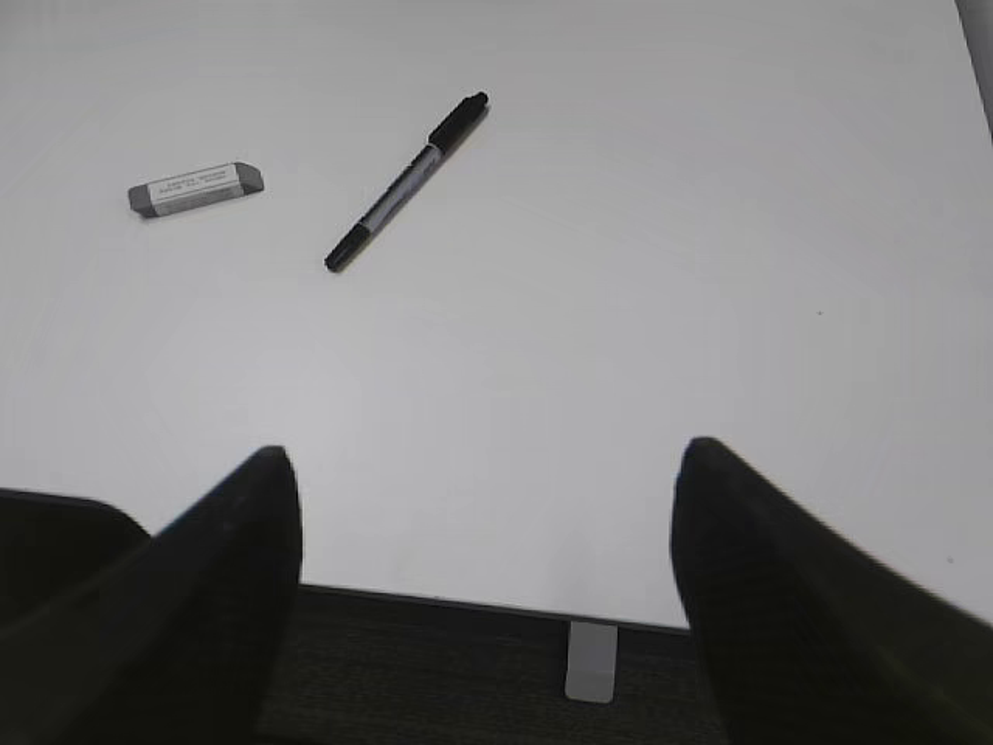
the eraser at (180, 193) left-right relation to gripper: left
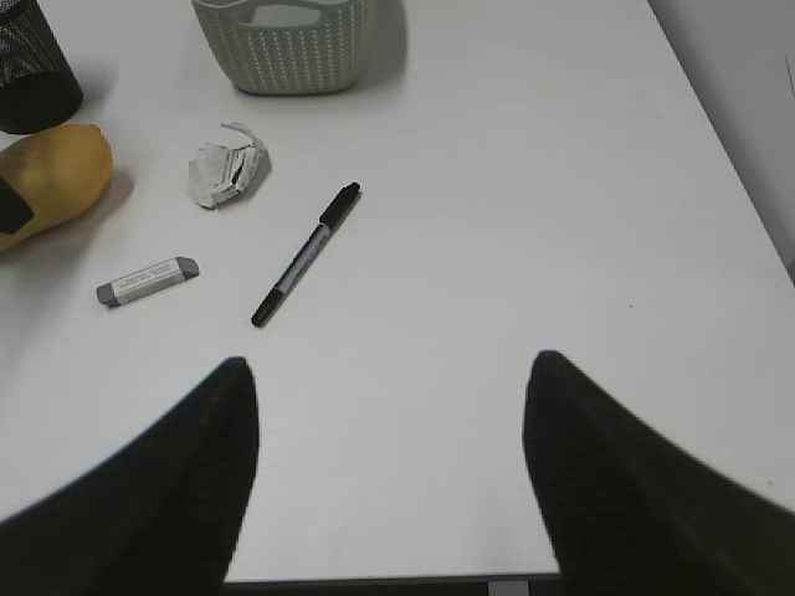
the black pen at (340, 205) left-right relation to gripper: left
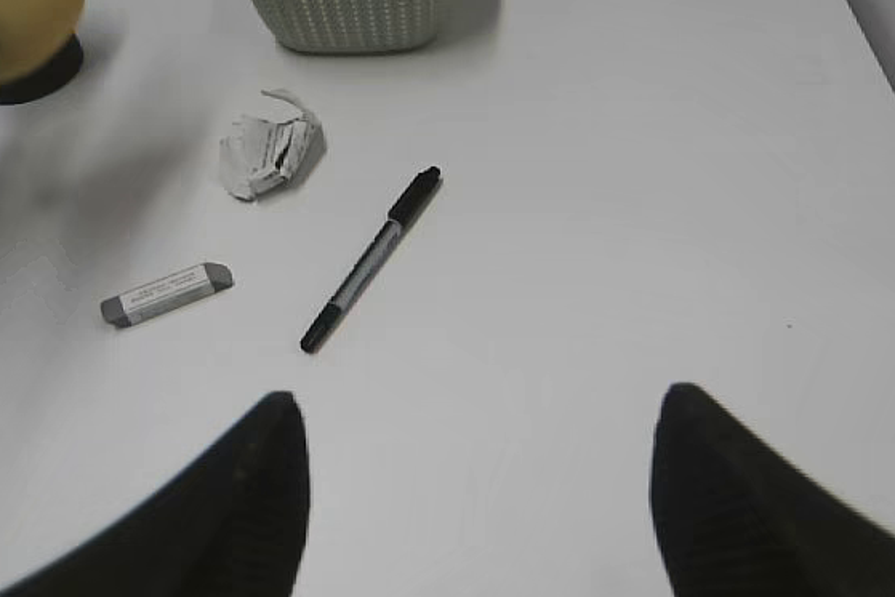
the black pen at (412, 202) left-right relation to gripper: left
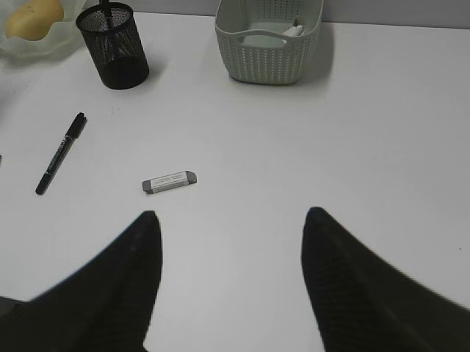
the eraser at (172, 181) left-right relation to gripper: left
